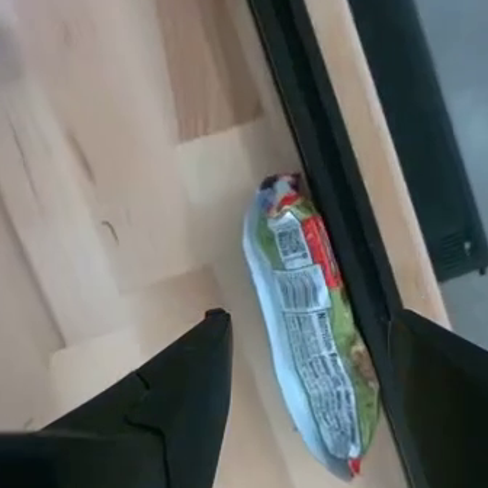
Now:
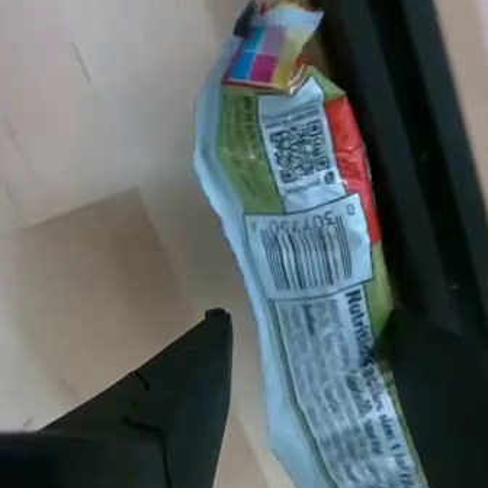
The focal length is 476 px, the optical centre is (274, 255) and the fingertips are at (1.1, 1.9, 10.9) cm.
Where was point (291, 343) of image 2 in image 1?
[292, 335]
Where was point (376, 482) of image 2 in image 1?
[340, 427]
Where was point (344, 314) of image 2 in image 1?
[316, 324]
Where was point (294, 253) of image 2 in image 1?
[291, 289]
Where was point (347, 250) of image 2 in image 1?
[316, 291]
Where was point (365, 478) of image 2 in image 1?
[332, 423]
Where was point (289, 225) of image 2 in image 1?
[288, 276]
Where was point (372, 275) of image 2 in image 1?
[331, 306]
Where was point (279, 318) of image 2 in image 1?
[287, 321]
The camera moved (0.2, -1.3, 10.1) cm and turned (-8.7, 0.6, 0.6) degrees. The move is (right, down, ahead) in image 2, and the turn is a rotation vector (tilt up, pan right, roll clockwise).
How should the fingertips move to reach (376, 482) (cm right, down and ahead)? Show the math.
In image 1: (340, 427)
Lens distortion: small
Without the rotation = (340, 427) rotated by (8.7, -0.6, -0.6) degrees = (334, 348)
Shift in y = 348 - 482 = -134 px
Pixels from centre = 348 - 255 = 93 px
Depth = (focal length × move down - pixels from centre × move ahead) / shift = (476 × (-1.3) - 93 × 10.1) / (-134) = (-618.8 - 939.3) / (-134) = -1558.1 / (-134) = 11.6 cm
Right of the camera = (x - centre x) × depth / focal length = (376 - 274) × 11.6 / 476 = 2.5 cm
Down from the camera = (y - centre y) × depth / focal length = (482 - 255) × 11.6 / 476 = 5.5 cm
Offset = (right, down, depth) - fingertips = (2.5, 5.5, 11.6) - (1.1, 1.9, 10.9) = (1.4, 3.6, 0.7) cm
Between the fingers? no
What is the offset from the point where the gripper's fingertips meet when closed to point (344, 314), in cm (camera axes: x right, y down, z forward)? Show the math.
In image 1: (316, 324)
Lens distortion: small
Without the rotation = (316, 324) rotated by (8.7, -0.6, -0.6) degrees = (311, 251)
Shift in y = 251 - 314 = -63 px
Pixels from centre = 251 - 255 = -4 px
Depth = (focal length × move down - pixels from centre × move ahead) / shift = (476 × (-1.3) - (-4) × 10.1) / (-63) = (-618.8 - (-40.4)) / (-63) = -578.4 / (-63) = 9.2 cm
Right of the camera = (x - centre x) × depth / focal length = (344 - 274) × 9.2 / 476 = 1.4 cm
Down from the camera = (y - centre y) × depth / focal length = (314 - 255) × 9.2 / 476 = 1.1 cm
Offset = (right, down, depth) - fingertips = (1.4, 1.1, 9.2) - (1.1, 1.9, 10.9) = (0.3, -0.8, -1.7) cm
Between the fingers? maybe
